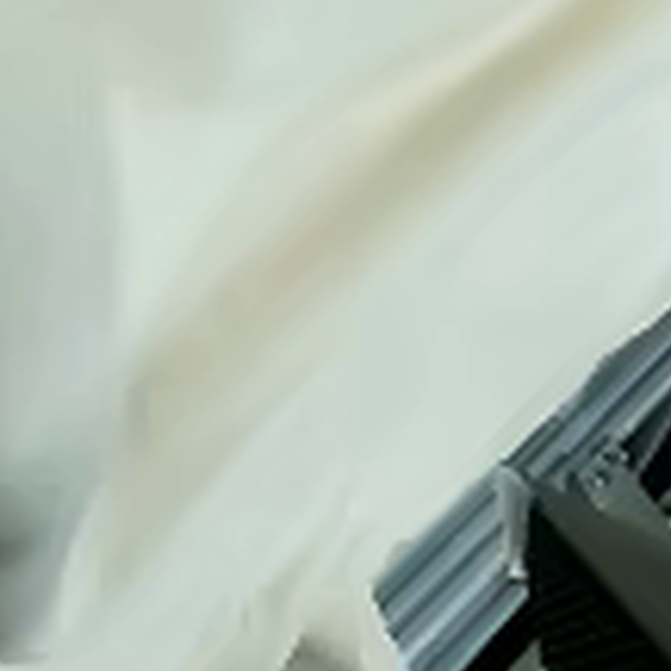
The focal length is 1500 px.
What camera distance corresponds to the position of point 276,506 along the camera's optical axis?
36.6 cm

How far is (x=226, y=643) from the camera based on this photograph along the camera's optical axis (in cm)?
40.5

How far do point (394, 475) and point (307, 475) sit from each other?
2.71 inches

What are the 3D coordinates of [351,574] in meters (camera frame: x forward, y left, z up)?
(0.444, -0.004, -0.071)

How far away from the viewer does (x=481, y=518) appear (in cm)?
63.0

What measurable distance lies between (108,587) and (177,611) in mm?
53

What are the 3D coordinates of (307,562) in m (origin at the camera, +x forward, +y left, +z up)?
(0.417, 0.008, -0.063)

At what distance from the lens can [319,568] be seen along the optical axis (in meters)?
0.425

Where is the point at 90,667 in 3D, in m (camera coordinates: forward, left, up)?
(0.329, 0.054, -0.074)

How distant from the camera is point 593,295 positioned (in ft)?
1.601

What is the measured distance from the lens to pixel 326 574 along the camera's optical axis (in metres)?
0.430

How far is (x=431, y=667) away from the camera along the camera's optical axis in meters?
0.707

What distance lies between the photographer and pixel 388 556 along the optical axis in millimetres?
468

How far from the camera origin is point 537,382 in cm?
50.1
